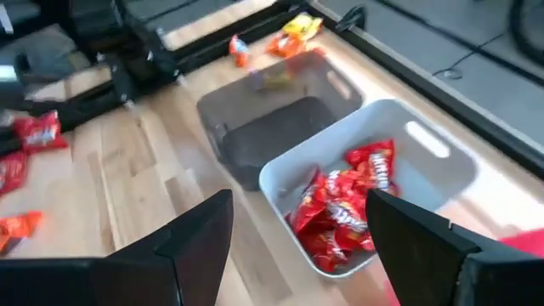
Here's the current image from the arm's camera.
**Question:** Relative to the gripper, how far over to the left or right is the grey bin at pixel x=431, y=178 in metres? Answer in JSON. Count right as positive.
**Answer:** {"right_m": 0.176}

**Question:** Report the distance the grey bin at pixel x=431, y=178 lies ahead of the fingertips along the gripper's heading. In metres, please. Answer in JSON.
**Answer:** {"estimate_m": 0.207}

